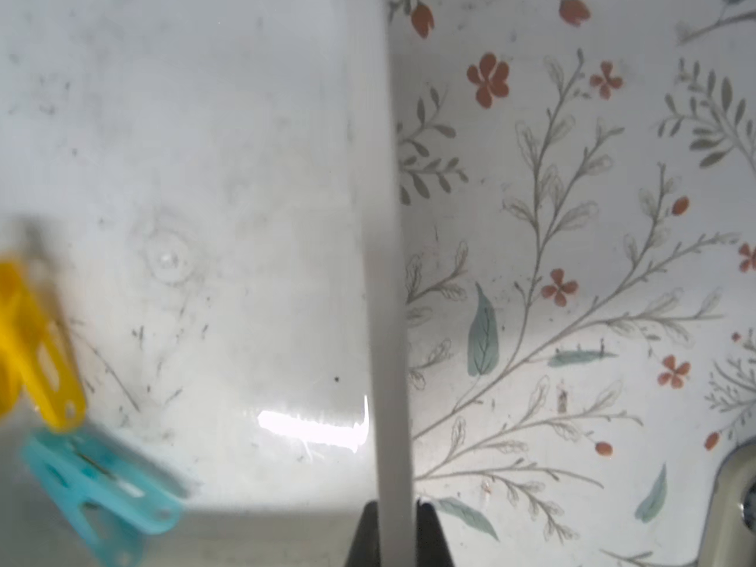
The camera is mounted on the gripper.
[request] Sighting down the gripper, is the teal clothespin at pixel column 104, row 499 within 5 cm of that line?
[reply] Nope
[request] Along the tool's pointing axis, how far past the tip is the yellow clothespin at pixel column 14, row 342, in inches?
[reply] ~1.4 in
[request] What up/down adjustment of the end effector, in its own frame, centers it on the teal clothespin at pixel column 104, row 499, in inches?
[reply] Down 1.2 in
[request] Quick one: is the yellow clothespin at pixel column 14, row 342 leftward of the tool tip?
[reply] Yep
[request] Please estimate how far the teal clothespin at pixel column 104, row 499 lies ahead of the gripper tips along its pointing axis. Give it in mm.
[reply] ~30 mm
